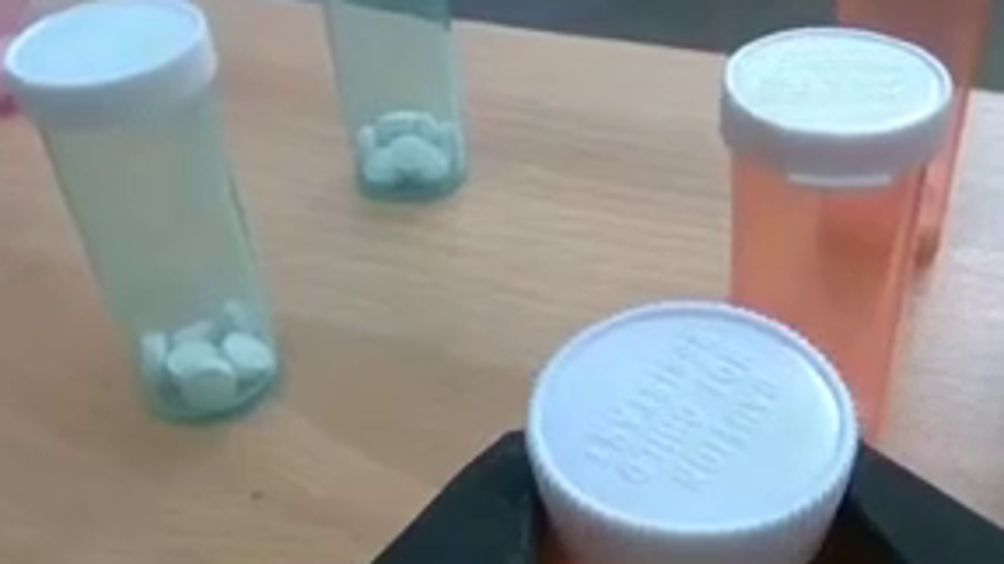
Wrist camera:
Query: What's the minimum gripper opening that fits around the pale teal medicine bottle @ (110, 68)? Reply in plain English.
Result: Somewhere near 0.02 metres.
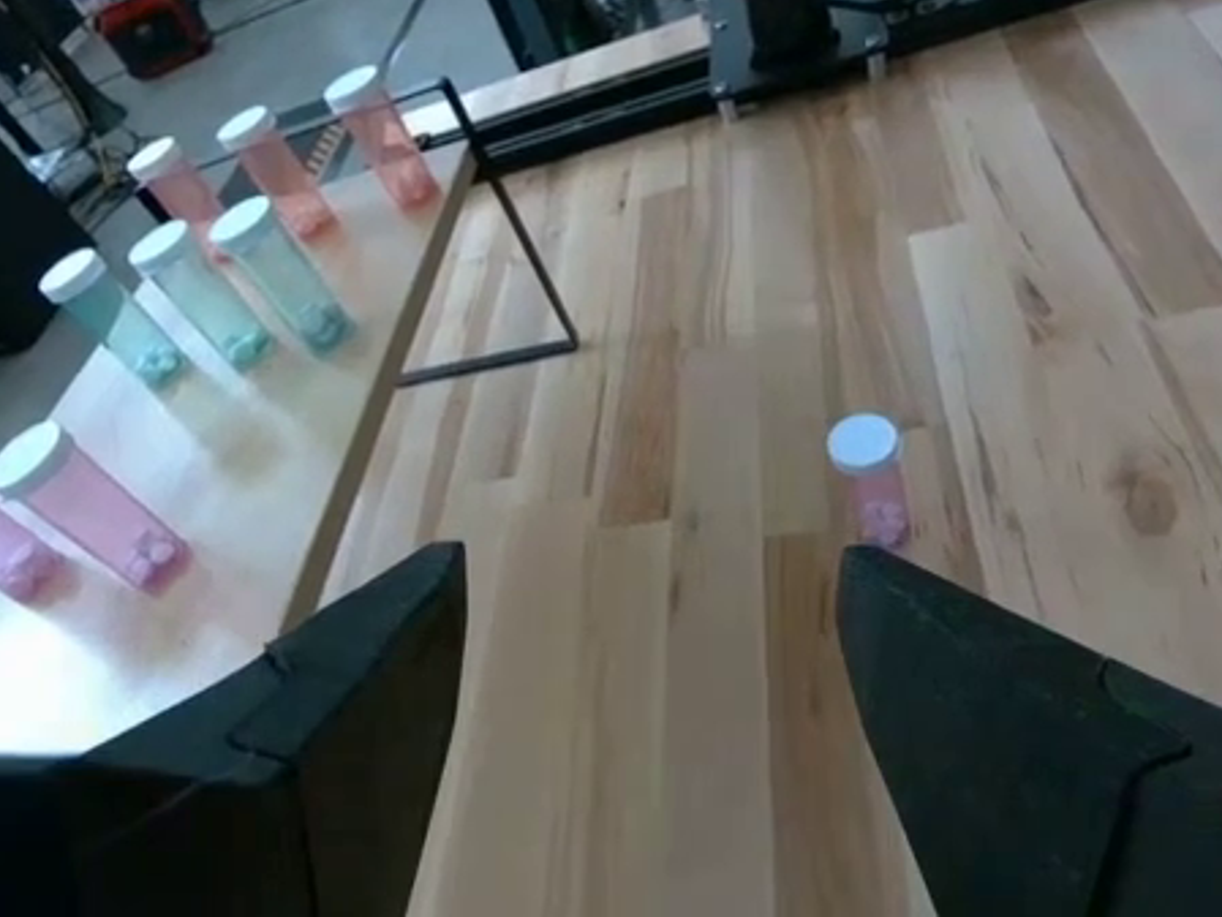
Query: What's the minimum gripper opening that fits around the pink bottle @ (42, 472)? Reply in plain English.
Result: Somewhere near 0.02 metres.
